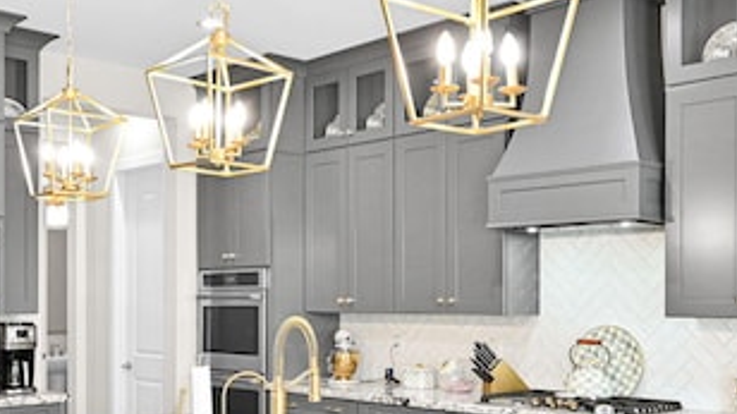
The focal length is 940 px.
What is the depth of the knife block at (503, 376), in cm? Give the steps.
Edges: (482, 386), (529, 386)
Physical size ≈ 23.9 cm
Size in pixels = 529 - 482 = 47 px
Distance from the camera = focal length * physical size / size in pixels = 940 * 23.9 / 47 = 478.0 cm
